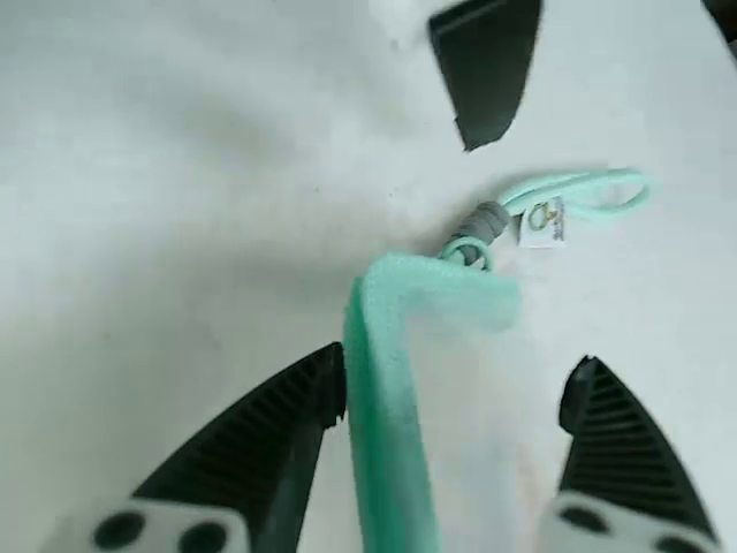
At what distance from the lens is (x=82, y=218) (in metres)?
0.187

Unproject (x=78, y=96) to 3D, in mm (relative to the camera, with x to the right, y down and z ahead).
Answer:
(-116, -69, 199)

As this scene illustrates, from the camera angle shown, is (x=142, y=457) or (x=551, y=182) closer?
(x=142, y=457)

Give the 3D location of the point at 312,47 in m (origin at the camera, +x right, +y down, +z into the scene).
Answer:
(-0.033, -0.108, 0.247)

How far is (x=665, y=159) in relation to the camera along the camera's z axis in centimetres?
33.0

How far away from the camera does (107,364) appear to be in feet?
0.582

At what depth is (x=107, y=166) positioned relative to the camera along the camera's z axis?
19.5 cm

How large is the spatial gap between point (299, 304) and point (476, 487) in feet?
0.345

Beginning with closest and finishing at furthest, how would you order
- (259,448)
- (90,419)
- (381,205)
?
(259,448) → (90,419) → (381,205)

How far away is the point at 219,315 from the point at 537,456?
0.150 meters

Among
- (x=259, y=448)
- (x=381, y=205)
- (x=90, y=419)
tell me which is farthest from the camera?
(x=381, y=205)

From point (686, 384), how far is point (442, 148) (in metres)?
0.184

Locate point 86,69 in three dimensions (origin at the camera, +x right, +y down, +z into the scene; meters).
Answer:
(-0.115, -0.081, 0.203)

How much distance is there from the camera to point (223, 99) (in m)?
0.221

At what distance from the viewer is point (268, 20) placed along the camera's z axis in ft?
0.792

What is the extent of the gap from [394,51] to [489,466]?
204 mm

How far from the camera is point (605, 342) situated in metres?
0.268

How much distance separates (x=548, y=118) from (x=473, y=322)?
0.137 metres

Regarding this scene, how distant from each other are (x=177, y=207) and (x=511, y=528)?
7.39 inches

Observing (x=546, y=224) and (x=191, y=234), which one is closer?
(x=191, y=234)

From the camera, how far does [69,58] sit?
20.2 cm

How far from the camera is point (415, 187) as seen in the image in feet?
0.811
